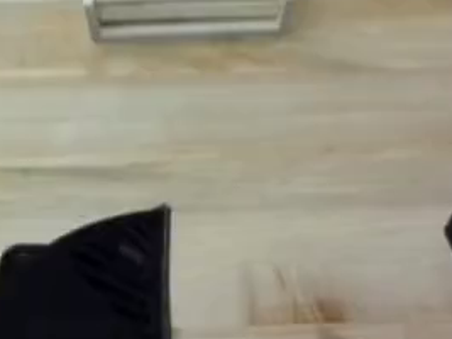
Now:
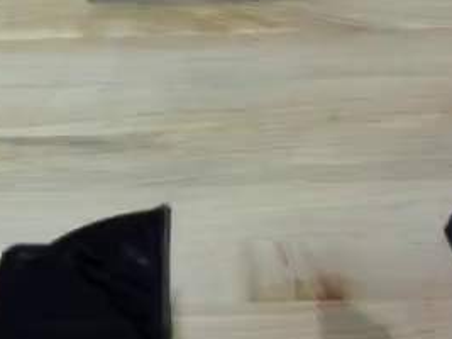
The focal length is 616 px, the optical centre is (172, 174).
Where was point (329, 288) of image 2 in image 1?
[326, 312]
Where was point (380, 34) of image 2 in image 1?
[370, 72]
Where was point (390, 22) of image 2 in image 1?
[379, 62]
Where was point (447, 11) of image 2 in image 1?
[433, 51]
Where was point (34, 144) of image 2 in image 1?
[40, 174]
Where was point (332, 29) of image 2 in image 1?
[325, 68]
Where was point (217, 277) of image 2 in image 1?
[217, 301]
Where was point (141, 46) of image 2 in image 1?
[143, 83]
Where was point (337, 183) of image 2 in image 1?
[333, 211]
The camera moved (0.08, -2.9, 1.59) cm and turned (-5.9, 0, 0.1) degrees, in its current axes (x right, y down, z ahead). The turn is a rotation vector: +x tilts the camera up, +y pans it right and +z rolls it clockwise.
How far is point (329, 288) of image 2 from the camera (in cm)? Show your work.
Same point in image 1: (326, 312)
Lens distortion: small
Without the rotation = (326, 312) rotated by (5.9, 0, -0.1) degrees = (324, 246)
Disparity in y = 246 - 288 = -42 px
Pixels from centre = 246 - 174 = 72 px
Depth = (focal length · move down - pixels from centre · move ahead) / disparity = (616 · (-2.9) - 72 · 1.59) / (-42) = (-1786.4 - 114.48) / (-42) = -1900.88 / (-42) = 45.3 cm
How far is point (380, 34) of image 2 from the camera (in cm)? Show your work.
Same point in image 1: (370, 72)
Lens distortion: small
Without the rotation = (370, 72) rotated by (5.9, 0, -0.1) degrees = (374, 5)
Disparity in y = 5 - 34 = -29 px
Pixels from centre = 5 - 174 = -169 px
Depth = (focal length · move down - pixels from centre · move ahead) / disparity = (616 · (-2.9) - (-169) · 1.59) / (-29) = (-1786.4 - (-268.71)) / (-29) = -1517.69 / (-29) = 52.3 cm
